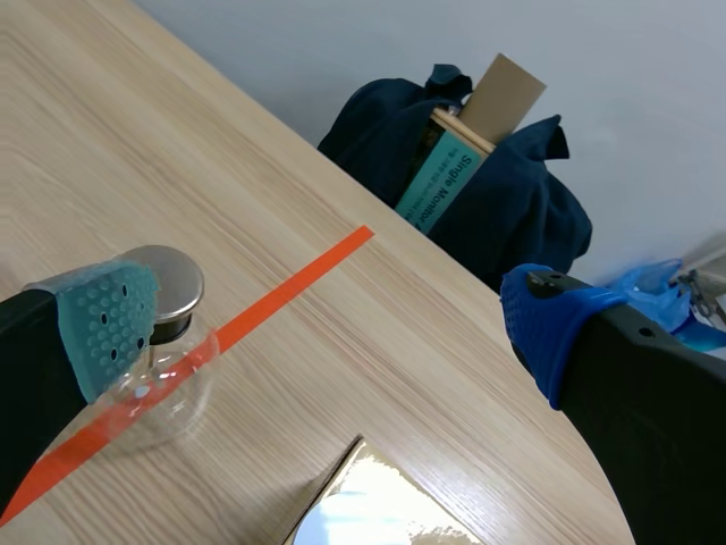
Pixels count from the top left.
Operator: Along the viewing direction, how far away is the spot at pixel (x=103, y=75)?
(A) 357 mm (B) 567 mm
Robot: (B) 567 mm
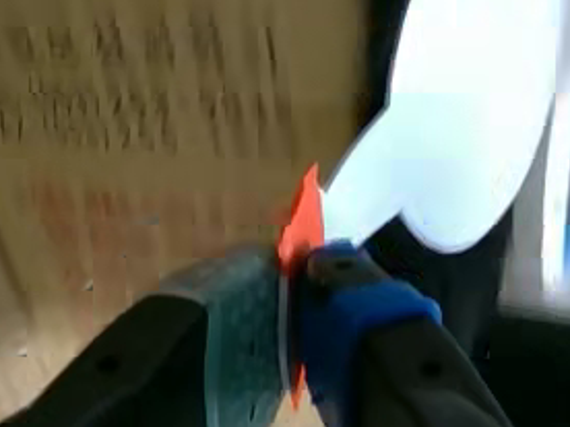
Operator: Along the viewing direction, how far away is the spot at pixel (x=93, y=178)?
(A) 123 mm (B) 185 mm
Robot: (B) 185 mm
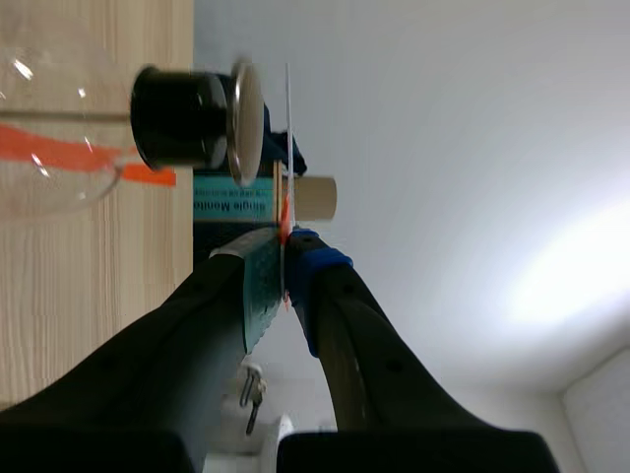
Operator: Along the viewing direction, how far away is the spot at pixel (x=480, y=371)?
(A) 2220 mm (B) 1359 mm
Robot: (A) 2220 mm
